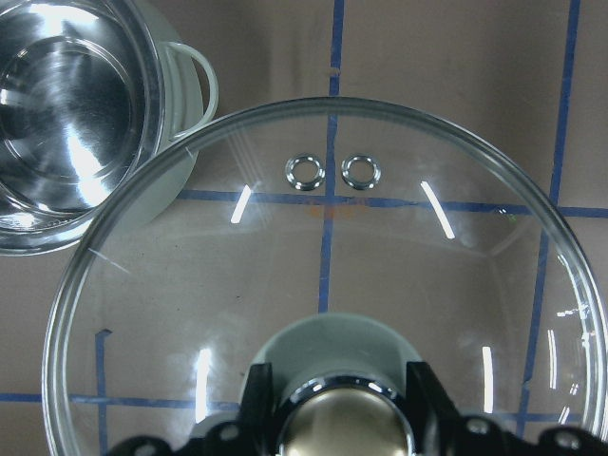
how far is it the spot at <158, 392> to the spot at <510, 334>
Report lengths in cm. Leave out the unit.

38.7

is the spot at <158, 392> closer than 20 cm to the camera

no

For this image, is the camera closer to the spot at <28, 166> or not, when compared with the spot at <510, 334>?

yes

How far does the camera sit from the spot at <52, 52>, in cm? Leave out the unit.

39.9

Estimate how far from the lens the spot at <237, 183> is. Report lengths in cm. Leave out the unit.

45.8

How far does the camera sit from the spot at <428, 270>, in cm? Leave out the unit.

46.4

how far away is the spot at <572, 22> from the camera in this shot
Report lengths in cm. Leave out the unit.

43.6

